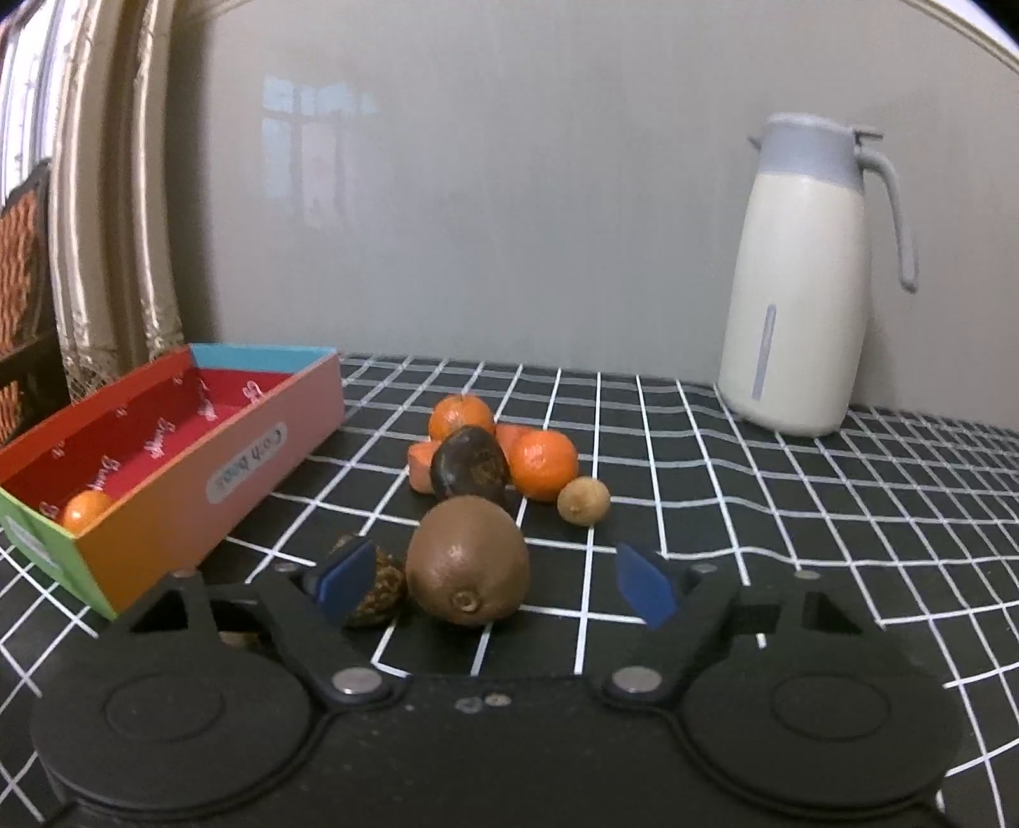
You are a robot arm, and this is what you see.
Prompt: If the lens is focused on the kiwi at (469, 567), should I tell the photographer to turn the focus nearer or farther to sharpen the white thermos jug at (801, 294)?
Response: farther

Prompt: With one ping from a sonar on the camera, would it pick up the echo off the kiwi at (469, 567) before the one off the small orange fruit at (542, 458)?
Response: yes

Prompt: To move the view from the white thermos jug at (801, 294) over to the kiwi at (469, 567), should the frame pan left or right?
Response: left

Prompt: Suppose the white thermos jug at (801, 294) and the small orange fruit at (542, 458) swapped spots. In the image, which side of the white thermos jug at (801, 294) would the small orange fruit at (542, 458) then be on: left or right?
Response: right

